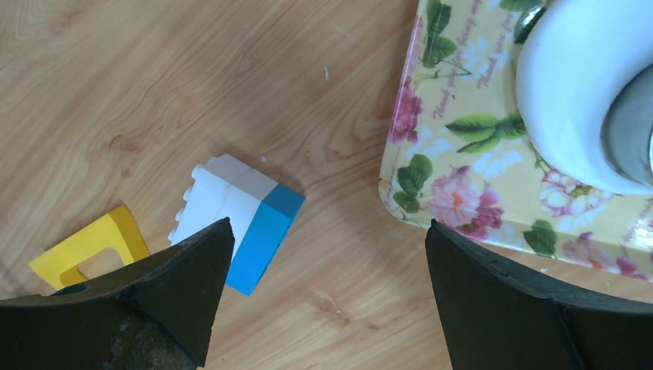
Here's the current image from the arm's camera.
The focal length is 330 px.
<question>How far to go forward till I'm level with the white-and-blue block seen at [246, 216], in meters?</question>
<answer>0.024</answer>
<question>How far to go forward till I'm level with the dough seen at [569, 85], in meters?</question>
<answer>0.055</answer>
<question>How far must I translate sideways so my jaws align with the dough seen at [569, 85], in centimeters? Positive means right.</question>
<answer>11.3</answer>
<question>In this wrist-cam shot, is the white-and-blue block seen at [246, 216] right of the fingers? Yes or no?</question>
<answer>No</answer>
